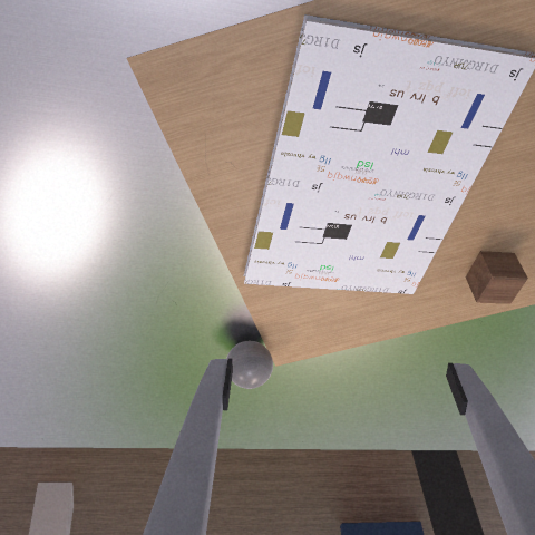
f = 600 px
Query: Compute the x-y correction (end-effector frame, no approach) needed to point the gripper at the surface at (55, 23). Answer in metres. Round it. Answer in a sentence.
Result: Relative to where the gripper currently aims, the surface at (55, 23) lies 0.16m left and 0.07m up.
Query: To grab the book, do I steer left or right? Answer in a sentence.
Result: Compared with the jaws, the book is off to the right.
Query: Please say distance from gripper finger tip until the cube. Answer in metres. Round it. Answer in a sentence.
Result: Measured at the fingertips, my distance to the cube is 0.39m.
